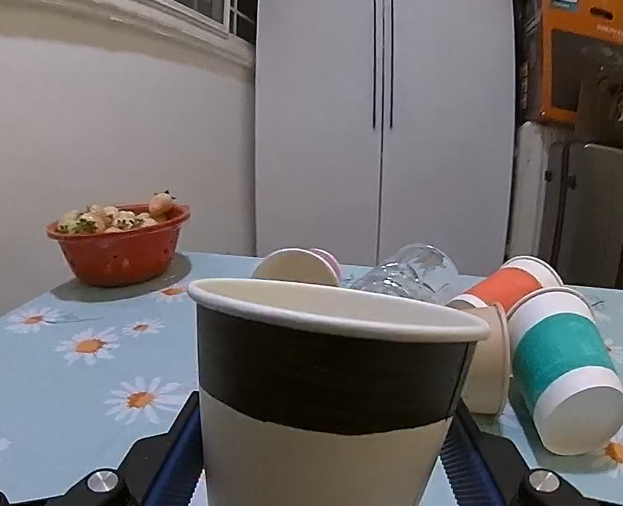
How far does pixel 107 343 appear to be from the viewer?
12.79 inches

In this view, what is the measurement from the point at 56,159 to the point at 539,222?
1396mm

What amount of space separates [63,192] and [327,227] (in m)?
1.104

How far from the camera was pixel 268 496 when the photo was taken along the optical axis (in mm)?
78

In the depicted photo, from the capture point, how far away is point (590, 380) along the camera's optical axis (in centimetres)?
17.5

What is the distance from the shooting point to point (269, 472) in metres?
0.077

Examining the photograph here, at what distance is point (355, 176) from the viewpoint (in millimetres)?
1625

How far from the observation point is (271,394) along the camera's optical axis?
7.5 centimetres

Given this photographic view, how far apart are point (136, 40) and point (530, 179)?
1322 mm

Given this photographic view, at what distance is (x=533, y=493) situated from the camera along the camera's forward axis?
0.065 m

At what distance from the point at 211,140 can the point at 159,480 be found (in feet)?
4.654

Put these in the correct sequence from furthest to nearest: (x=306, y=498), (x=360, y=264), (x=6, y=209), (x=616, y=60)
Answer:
1. (x=360, y=264)
2. (x=616, y=60)
3. (x=6, y=209)
4. (x=306, y=498)

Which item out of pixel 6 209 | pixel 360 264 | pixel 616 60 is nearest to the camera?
pixel 6 209

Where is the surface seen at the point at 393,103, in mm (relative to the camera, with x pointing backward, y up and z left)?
(-1519, 571, -305)

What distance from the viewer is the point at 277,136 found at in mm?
1657

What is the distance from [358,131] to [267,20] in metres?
0.606

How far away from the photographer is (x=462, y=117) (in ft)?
4.815

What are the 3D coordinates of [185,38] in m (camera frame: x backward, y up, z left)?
(-1.111, 0.648, 0.373)

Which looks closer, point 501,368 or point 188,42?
point 501,368

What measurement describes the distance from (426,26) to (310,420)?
166.9 centimetres

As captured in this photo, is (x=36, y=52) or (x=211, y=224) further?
(x=211, y=224)

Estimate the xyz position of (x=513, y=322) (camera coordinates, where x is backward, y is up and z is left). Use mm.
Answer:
(-250, -43, -132)

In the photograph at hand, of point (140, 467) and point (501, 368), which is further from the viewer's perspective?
point (501, 368)
